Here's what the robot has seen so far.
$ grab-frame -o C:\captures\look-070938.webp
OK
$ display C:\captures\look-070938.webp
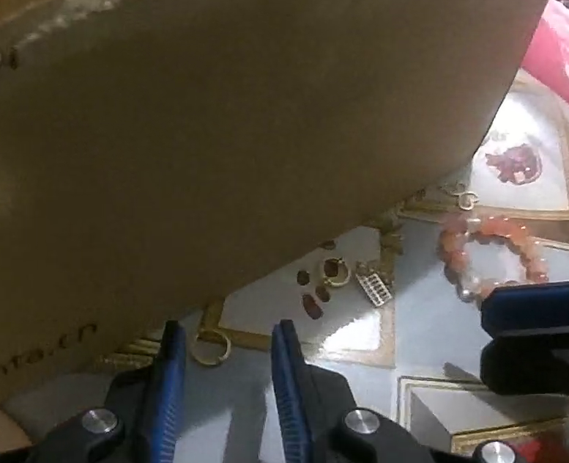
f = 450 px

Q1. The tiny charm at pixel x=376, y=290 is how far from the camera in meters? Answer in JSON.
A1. {"result_m": 0.164}

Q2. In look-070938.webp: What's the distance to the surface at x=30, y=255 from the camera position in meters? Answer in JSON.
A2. {"result_m": 0.078}

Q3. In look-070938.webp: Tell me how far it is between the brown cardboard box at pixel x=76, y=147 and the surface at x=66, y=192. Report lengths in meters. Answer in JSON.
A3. {"result_m": 0.010}

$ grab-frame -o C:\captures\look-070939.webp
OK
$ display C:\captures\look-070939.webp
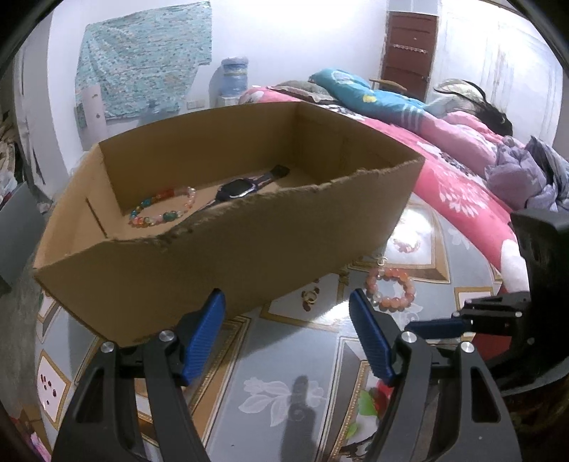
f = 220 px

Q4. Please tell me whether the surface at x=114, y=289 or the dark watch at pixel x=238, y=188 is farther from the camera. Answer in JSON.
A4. {"result": "dark watch at pixel x=238, y=188"}

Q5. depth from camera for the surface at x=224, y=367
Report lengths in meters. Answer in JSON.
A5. {"result_m": 0.139}

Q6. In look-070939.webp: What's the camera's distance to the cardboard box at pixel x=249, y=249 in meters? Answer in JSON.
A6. {"result_m": 0.120}

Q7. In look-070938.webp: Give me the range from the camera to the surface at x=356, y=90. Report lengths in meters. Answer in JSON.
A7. {"result_m": 0.110}

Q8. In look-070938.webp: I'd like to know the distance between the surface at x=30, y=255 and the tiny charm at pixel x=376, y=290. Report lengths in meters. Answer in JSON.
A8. {"result_m": 0.121}

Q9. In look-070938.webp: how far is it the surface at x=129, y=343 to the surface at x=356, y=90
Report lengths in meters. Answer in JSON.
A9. {"result_m": 0.100}

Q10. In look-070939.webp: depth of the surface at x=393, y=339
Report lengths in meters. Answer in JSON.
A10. {"result_m": 0.071}

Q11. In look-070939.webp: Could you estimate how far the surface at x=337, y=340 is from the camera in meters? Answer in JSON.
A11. {"result_m": 0.161}

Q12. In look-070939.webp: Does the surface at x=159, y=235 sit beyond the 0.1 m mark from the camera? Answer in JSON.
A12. {"result": false}

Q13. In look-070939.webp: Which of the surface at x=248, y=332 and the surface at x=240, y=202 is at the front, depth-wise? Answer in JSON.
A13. {"result": "surface at x=240, y=202"}

